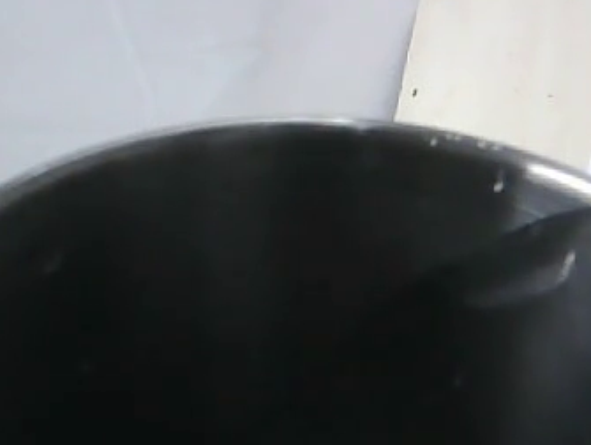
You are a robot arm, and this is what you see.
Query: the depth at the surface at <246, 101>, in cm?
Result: It's 62.5cm away.
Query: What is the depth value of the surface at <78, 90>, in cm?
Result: Roughly 54.7cm from the viewpoint.
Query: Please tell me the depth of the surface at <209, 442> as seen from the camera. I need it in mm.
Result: Roughly 135mm from the viewpoint.
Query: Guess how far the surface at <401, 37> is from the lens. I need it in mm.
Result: About 756mm from the camera.
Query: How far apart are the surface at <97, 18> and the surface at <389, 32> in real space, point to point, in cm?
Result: My estimate is 27.4cm.
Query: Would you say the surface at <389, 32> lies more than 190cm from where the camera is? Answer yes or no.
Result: No.
